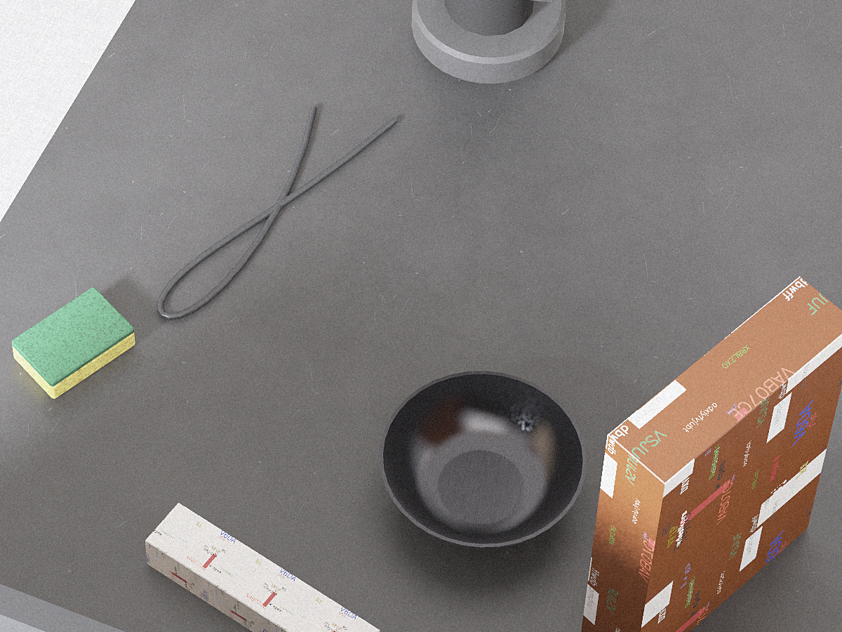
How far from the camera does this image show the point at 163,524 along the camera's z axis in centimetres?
246.1

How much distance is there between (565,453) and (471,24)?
433mm

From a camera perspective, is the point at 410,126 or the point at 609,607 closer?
the point at 609,607

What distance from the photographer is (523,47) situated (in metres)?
2.744

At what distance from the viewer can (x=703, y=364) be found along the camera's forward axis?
2251 millimetres

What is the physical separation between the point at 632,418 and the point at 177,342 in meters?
0.518

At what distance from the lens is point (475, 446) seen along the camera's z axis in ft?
8.357

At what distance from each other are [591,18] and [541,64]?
0.077 m

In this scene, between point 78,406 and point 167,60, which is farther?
point 167,60

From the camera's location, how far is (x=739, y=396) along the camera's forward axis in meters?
2.237

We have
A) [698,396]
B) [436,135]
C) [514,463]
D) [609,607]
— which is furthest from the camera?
[436,135]

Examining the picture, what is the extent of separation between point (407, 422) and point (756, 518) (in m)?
0.301

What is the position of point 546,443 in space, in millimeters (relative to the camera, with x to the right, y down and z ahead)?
(101, 102, 2532)

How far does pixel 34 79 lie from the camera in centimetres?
382.2

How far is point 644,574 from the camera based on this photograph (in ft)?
7.562

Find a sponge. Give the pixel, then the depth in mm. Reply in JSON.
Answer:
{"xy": [73, 343], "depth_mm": 2571}

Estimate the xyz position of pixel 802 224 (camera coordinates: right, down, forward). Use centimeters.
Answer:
(32.4, -7.8, 268.6)

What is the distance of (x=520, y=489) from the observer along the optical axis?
2.526 metres
